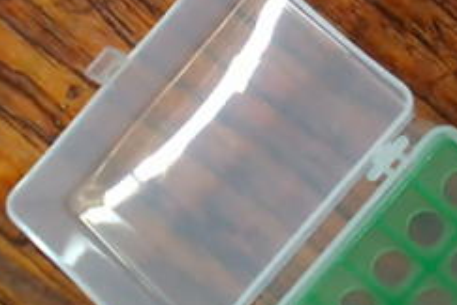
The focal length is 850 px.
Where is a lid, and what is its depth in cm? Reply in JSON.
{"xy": [232, 127], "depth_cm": 39.8}
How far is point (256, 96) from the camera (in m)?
0.398
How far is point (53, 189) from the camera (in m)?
0.400
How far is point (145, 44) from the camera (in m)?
0.394
